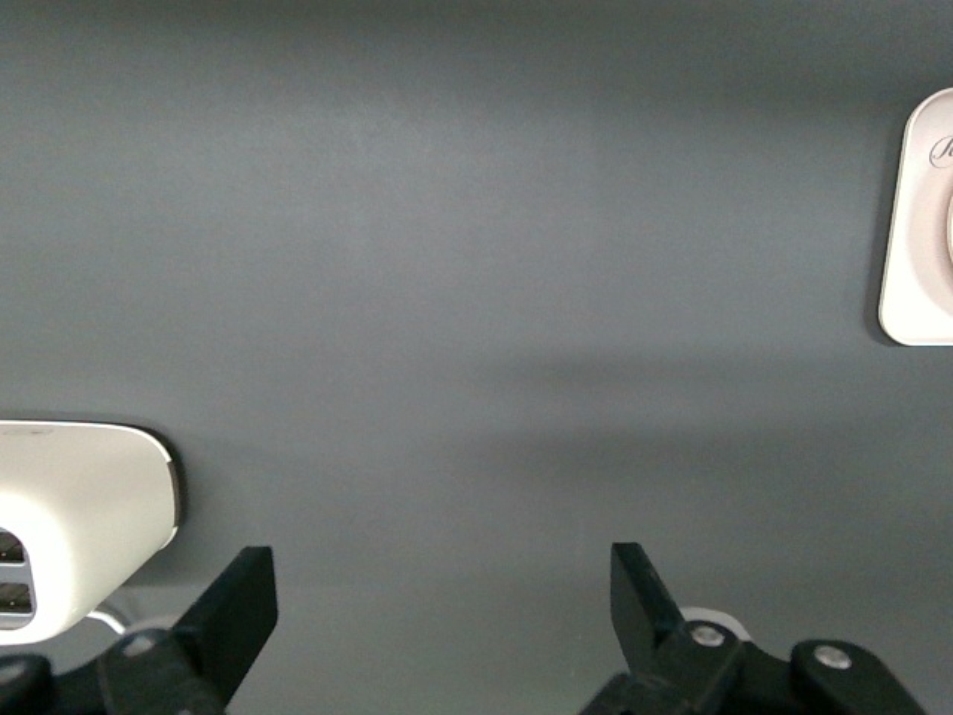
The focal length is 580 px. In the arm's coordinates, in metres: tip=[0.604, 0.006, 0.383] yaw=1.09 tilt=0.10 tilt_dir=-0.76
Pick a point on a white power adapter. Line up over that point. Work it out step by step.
White power adapter: pixel (75, 499)
Spot straight below the gripper: (481, 354)
Gap right in the picture: about -0.315 m
Gap up in the picture: about -0.089 m
Picture right, in the arm's axes = (cos(yaw), sin(yaw)) = (cos(1.09), sin(1.09)) = (0.462, 0.887)
Picture up, in the arm's axes = (-sin(yaw), cos(yaw)) = (-0.887, 0.462)
Move = gap right * picture right + gap up * picture up = -0.315 * (0.462, 0.887) + (-0.089) * (-0.887, 0.462) = (-0.067, -0.321) m
Goal = tip + move = (0.604, 0.006) + (-0.067, -0.321) = (0.537, -0.315) m
Distance to move = sqrt((-0.067)^2 + (-0.321)^2) = 0.328 m
Lined up before moving (within 0.02 m)? 0.328 >= 0.02, so no
